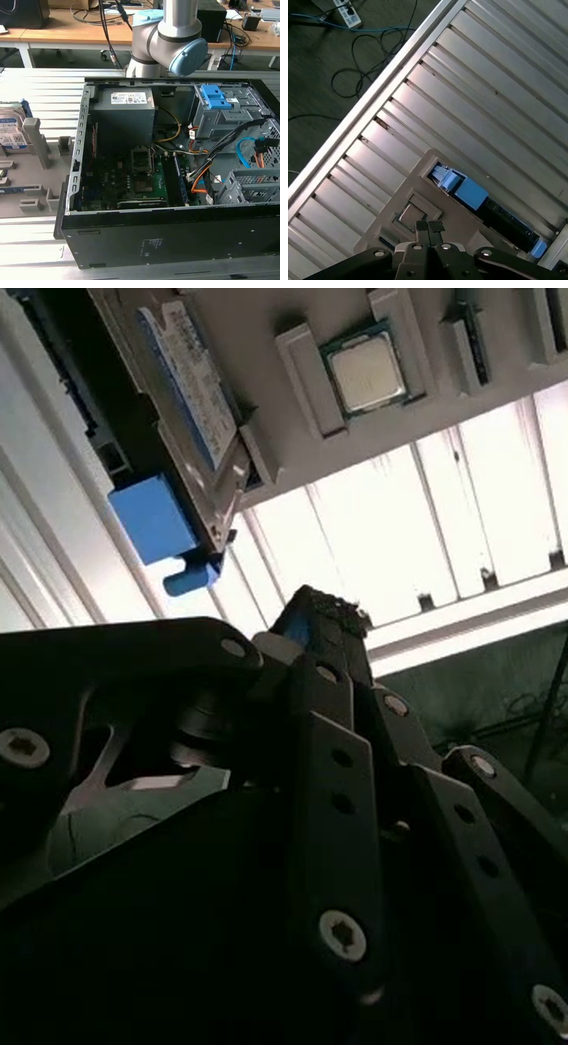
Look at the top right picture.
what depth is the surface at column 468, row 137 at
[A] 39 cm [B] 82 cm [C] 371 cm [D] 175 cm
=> A
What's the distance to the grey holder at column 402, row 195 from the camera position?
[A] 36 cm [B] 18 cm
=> A
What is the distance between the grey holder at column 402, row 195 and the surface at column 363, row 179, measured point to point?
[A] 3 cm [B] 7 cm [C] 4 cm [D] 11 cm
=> B
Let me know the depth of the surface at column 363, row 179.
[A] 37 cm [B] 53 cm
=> A
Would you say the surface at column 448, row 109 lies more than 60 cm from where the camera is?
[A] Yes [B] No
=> B
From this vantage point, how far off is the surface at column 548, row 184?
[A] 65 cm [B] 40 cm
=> B
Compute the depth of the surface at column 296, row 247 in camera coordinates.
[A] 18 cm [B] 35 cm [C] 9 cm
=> B
